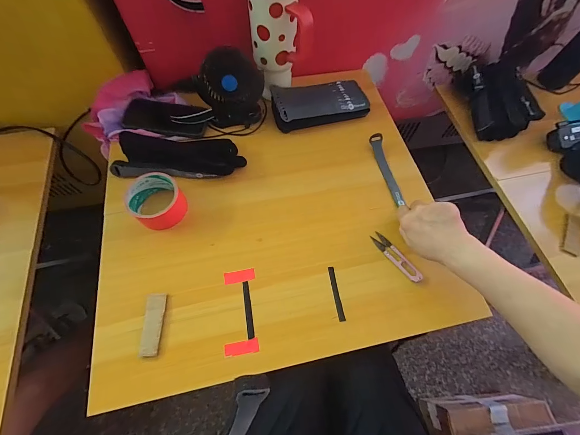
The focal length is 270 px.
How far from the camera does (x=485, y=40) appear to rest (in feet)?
2.19

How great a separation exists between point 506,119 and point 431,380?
31.49 inches

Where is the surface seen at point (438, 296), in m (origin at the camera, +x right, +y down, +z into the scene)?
(0.238, 0.127, 0.429)

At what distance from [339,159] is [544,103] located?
0.64 m

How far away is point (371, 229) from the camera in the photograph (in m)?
0.48

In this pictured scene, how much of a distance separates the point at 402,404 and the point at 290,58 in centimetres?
62.4

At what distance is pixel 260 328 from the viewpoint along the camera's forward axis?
15.81 inches

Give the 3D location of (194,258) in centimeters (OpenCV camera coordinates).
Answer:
(-16.0, 7.0, 45.0)

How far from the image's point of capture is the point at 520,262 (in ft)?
3.37

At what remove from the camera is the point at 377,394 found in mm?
405

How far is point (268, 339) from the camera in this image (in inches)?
15.58

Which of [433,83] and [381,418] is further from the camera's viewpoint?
[433,83]

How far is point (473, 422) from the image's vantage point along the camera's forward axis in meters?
0.68

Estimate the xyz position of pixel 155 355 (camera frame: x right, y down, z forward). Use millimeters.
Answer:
(-188, 194, 375)

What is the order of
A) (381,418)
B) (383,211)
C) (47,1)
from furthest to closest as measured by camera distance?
(47,1), (383,211), (381,418)

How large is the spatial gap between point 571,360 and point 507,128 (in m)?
0.50

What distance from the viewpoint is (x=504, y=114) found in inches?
23.06

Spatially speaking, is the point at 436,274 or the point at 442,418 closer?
the point at 436,274

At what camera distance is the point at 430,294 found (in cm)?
43.1

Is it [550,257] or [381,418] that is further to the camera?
[550,257]

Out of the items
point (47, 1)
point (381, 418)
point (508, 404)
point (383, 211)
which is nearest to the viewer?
point (381, 418)

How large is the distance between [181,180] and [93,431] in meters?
0.80

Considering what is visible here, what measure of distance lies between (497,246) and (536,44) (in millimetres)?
723
